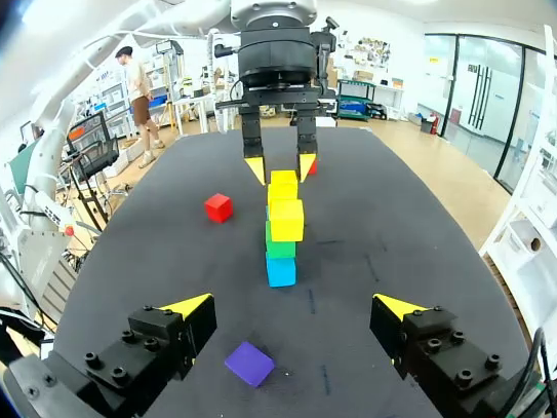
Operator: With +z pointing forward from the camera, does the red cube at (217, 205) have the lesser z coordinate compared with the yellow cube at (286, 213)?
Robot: no
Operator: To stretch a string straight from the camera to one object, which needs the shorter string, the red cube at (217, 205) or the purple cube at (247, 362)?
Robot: the purple cube
